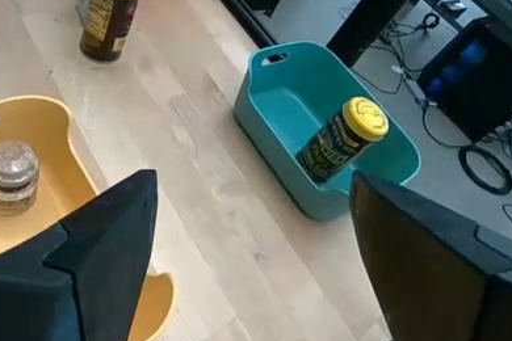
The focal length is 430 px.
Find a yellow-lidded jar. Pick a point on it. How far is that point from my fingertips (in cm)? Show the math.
Where the fingertips would meet: pixel (255, 184), depth ≈ 10.9 cm
Yellow-lidded jar: pixel (343, 138), depth ≈ 43.8 cm
Forward = object depth − fingertip depth = 43.8 − 10.9 = 32.9 cm
Right of the fingertips ≈ 12.2 cm
Down from the fingertips ≈ 0.8 cm
Straight-line distance = √(forward² + right² + down²) = √(32.9² + 12.2² + 0.8²) = 35.1 cm
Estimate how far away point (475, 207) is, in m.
1.946
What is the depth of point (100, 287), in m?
0.068
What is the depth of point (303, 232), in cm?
45.0
